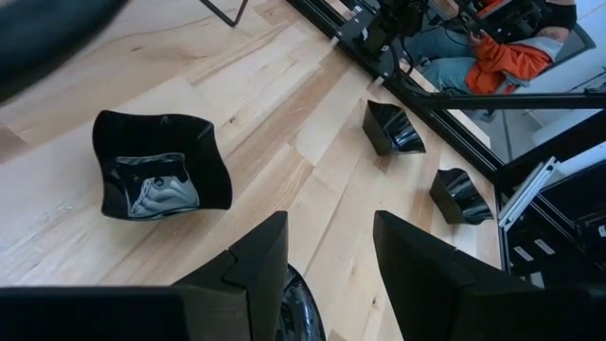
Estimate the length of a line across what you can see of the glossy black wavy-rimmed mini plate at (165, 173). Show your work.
Real span ≈ 7.7 cm
Edges: (155, 116), (168, 214)
Span in the image = √((168 − 155)² + (214 − 116)²) = 99 px
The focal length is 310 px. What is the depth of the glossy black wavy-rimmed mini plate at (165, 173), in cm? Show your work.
Depth = focal length × real span / span in the image = 310 × 7.7 / 99 = 24.1 cm
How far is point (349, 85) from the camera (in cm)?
50.3
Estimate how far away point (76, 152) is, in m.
0.226
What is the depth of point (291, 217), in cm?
30.0
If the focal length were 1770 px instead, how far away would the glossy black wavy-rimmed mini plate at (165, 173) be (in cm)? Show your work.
Depth = focal length × real span / span in the image = 1770 × 7.7 / 99 = 137.7 cm
